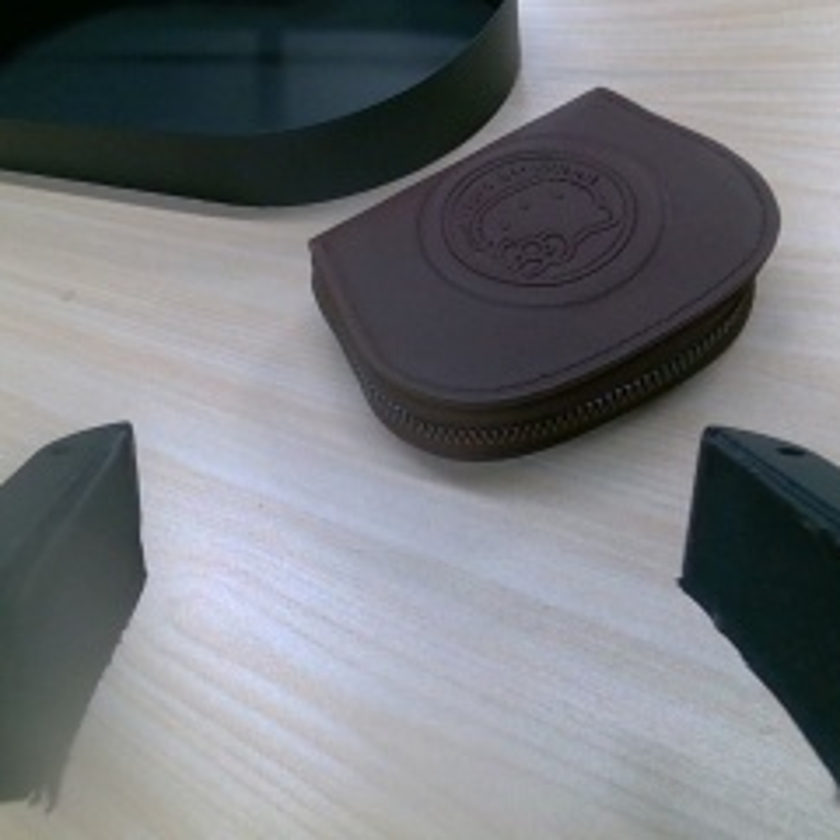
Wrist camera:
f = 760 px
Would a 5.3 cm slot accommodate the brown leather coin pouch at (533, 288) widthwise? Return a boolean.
false
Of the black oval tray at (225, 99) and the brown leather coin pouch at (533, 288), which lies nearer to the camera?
the brown leather coin pouch
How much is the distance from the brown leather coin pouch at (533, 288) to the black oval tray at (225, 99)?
roughly 20 cm
